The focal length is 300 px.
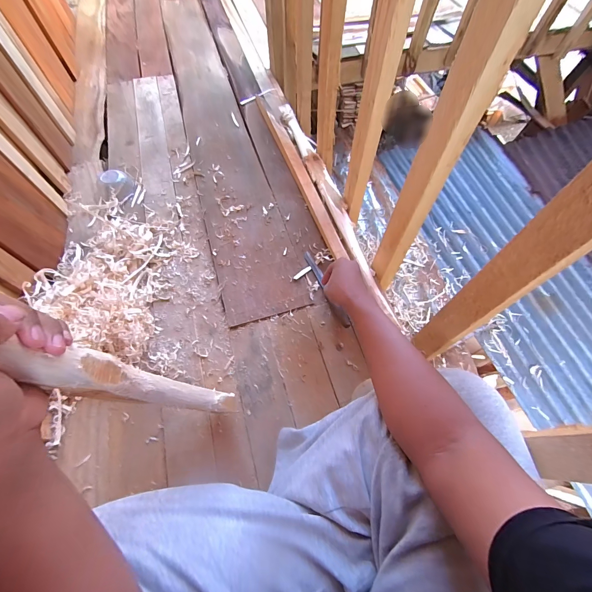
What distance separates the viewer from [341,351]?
60.8cm

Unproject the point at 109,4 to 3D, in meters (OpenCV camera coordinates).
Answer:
(-0.848, -1.327, 1.350)

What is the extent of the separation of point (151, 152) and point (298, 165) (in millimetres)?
460

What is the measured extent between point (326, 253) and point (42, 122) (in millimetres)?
839

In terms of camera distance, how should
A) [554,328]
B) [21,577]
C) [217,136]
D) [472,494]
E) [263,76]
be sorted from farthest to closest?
[554,328] → [263,76] → [217,136] → [472,494] → [21,577]

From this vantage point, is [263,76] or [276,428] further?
[263,76]

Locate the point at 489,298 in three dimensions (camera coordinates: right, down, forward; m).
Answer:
(0.247, 0.003, 0.380)

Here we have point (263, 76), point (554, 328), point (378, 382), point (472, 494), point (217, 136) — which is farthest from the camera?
point (554, 328)

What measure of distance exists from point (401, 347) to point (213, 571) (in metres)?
0.327

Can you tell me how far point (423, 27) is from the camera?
1.102m

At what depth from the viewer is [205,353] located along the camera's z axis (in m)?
0.608

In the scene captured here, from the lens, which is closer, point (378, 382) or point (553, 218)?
point (553, 218)

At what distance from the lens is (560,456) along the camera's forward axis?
346mm

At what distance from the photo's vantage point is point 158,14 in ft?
4.279

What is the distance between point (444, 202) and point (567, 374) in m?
0.871

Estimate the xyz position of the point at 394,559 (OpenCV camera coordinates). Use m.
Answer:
(0.113, 0.302, 0.340)

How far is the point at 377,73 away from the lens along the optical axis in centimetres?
49.1

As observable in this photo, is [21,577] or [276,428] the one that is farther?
[276,428]

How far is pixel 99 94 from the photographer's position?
1040 millimetres

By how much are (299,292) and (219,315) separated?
7.22 inches

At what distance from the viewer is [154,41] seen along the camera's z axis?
3.913 ft

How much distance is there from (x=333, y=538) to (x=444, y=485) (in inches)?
6.56

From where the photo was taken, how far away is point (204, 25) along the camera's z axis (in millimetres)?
1255
